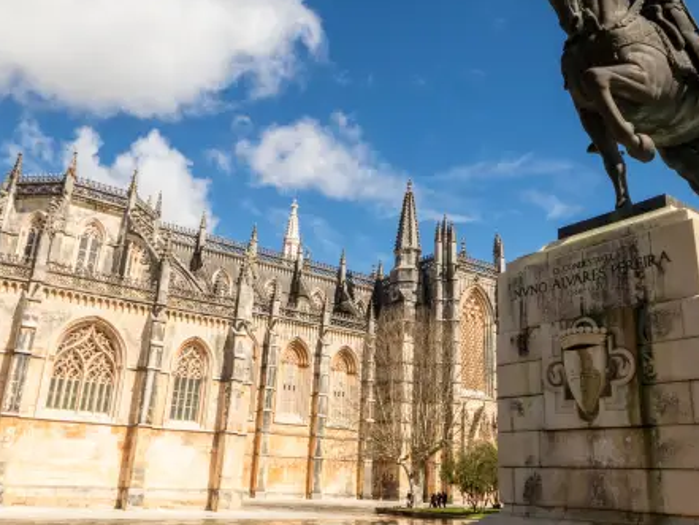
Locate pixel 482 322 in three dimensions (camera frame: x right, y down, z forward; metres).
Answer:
(10.95, 4.82, 51.09)

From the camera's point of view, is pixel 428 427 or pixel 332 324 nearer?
pixel 428 427

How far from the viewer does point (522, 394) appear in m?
6.48

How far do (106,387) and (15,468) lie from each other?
4.86 m

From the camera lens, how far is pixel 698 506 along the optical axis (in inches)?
193

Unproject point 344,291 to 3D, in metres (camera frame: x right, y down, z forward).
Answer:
(-0.16, 2.34, 53.93)

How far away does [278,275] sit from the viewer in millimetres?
54573

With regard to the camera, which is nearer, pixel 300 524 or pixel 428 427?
pixel 300 524

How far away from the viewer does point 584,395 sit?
577cm

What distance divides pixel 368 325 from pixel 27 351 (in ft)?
81.2

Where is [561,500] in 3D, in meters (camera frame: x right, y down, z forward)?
(1.98, 2.19, 5.85)

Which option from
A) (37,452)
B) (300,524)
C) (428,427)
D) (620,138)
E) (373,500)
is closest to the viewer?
(620,138)

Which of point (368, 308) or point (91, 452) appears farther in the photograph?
point (368, 308)

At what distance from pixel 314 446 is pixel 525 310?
127 ft

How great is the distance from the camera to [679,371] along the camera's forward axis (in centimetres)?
520

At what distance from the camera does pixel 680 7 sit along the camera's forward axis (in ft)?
23.2

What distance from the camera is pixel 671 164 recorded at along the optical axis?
796 centimetres

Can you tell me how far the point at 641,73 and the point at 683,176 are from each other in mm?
2266

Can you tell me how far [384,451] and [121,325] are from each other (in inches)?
717

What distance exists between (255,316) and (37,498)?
704 inches

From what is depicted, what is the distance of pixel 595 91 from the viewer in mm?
6421

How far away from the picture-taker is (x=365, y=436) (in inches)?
1785

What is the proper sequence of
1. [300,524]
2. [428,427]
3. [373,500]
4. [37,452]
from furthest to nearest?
1. [373,500]
2. [428,427]
3. [37,452]
4. [300,524]
